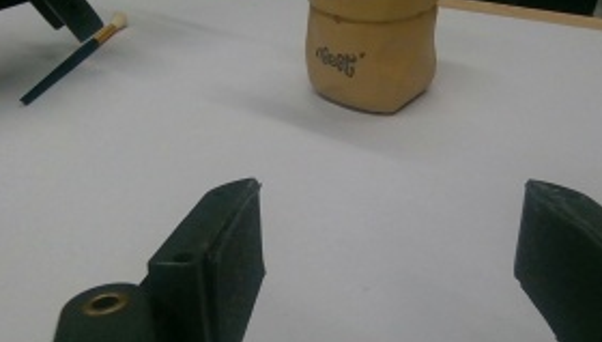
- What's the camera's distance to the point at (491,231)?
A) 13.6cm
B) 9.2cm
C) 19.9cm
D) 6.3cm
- C
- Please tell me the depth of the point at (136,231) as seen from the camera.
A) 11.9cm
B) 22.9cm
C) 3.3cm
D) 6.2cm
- B
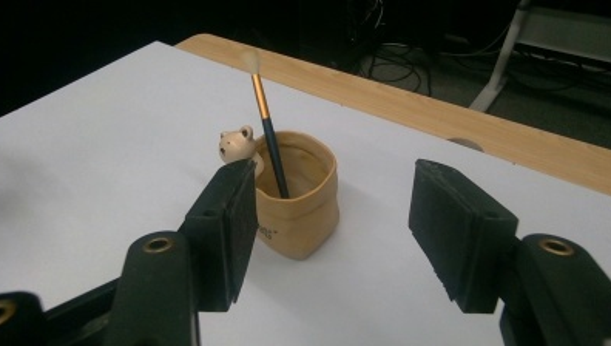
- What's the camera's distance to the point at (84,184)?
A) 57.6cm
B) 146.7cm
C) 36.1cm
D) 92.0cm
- C
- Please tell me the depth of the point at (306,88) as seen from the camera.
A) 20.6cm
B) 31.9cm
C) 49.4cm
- C
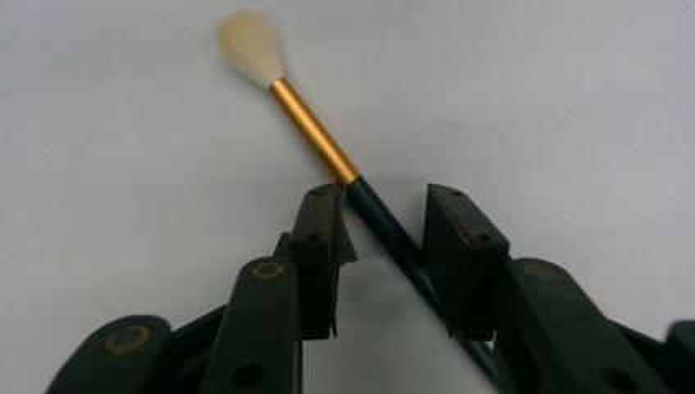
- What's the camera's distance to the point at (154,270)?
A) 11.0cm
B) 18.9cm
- A
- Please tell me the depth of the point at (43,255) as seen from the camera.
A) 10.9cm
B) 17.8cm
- A
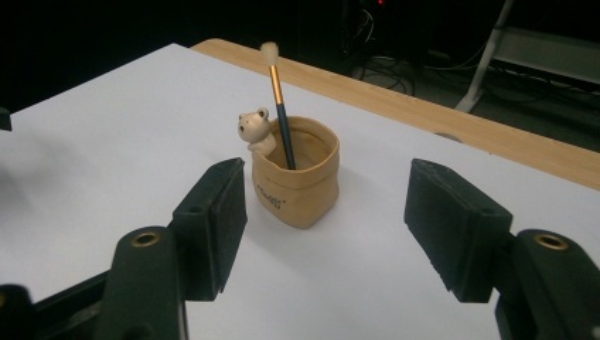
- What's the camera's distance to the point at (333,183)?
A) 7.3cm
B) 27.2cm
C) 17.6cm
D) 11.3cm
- B
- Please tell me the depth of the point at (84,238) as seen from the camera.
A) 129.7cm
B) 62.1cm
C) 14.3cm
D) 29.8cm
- D
